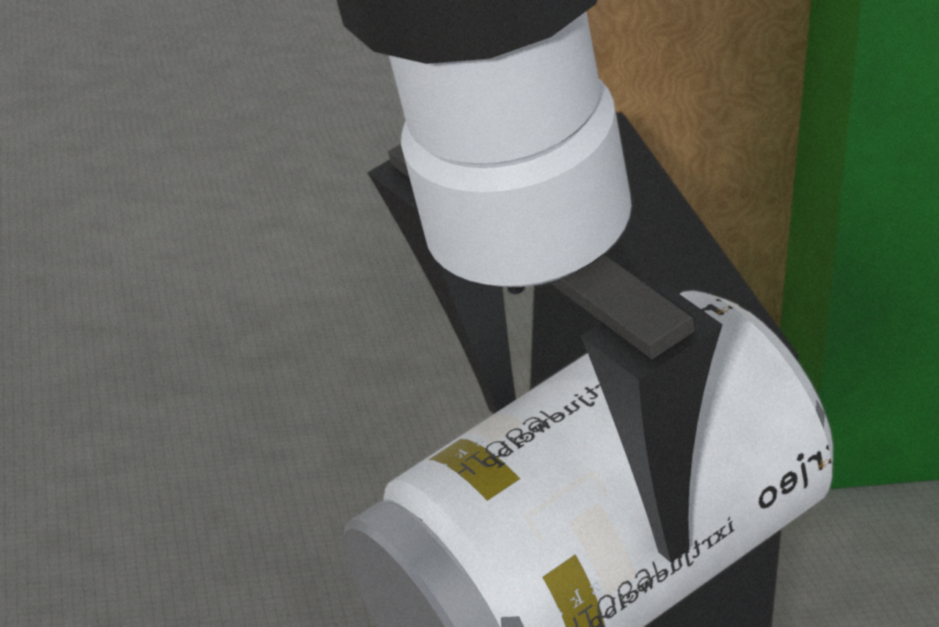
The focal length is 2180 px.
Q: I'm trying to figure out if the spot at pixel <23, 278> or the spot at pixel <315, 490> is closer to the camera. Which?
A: The spot at pixel <315, 490>
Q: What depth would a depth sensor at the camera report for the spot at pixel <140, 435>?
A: 9.9 ft
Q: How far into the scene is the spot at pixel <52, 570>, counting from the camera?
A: 8.9 ft
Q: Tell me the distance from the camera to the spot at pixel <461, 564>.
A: 2.1 ft
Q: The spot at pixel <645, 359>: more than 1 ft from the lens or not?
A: Yes
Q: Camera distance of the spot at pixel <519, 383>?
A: 10.5 ft
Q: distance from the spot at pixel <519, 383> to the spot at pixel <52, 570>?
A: 2.6 ft
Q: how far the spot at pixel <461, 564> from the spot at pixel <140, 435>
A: 7.9 ft
